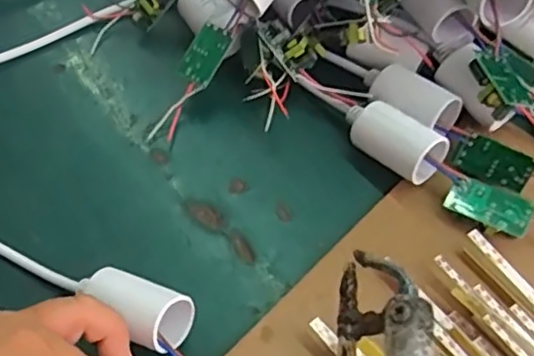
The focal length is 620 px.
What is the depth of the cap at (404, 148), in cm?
32.7
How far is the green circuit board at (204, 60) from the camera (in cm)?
35.4
